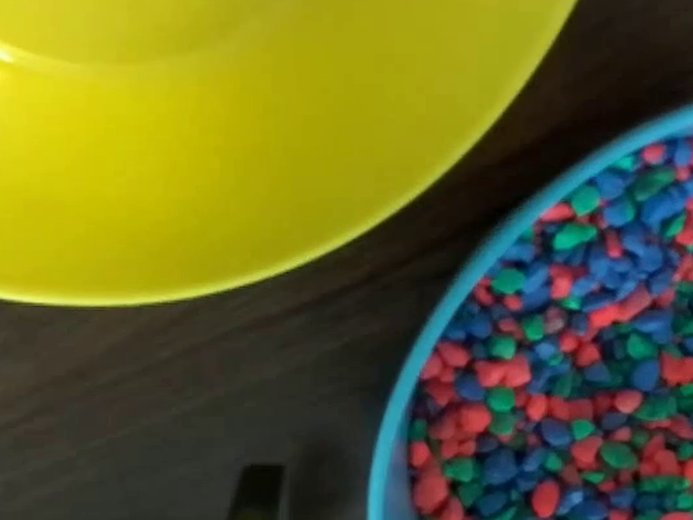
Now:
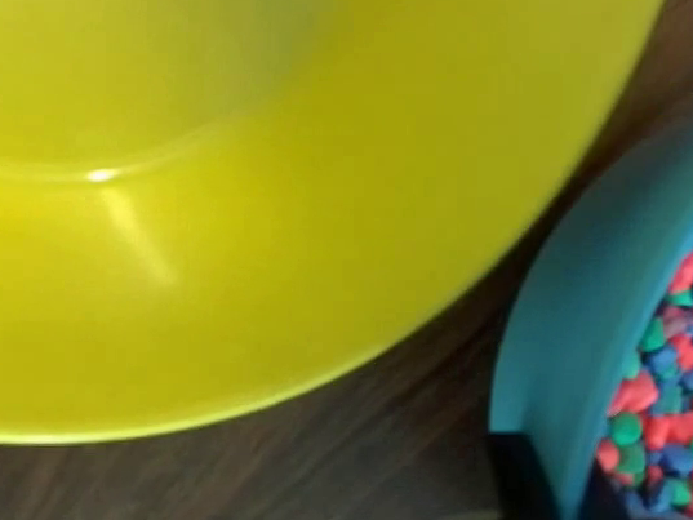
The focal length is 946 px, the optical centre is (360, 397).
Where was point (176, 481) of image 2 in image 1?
[47, 326]
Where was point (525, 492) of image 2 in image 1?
on the gripper
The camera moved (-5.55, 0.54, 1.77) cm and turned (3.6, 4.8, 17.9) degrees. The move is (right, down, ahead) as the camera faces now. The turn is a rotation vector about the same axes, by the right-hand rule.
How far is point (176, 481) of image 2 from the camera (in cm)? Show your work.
Same point in image 1: (47, 326)
Lens distortion: small
Without the rotation = (47, 326) rotated by (-3.6, -4.8, -17.9) degrees = (-40, 499)
Disparity in x = -40 - 176 = -216 px
Pixels from centre = -40 - 360 = -400 px
Depth = (focal length · move right - pixels from centre · move ahead) / disparity = (946 · (-5.55) - (-400) · 1.77) / (-216) = (-5250.3 - (-708)) / (-216) = -4542.3 / (-216) = 21.0 cm
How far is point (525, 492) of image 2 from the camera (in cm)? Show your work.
Same point in image 1: it moves with the camera, so can't triangulate
Depth by eye ≈ 14.4 cm
